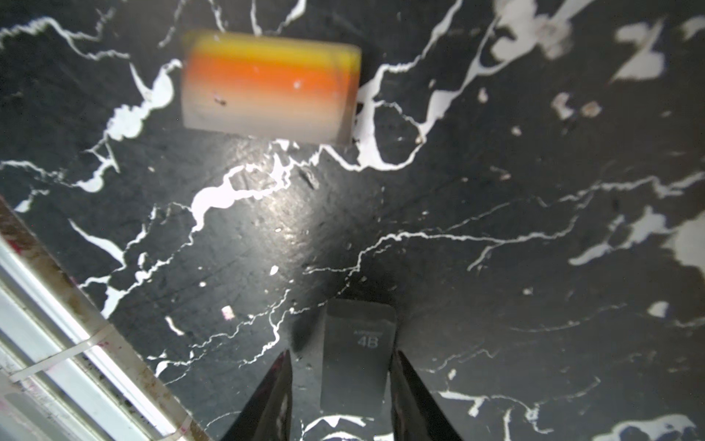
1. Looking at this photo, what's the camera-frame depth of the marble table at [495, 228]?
Roughly 7.9 cm.
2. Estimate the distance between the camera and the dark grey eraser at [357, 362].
Roughly 9.0 cm.
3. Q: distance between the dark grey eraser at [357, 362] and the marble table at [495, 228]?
Roughly 6.4 cm.
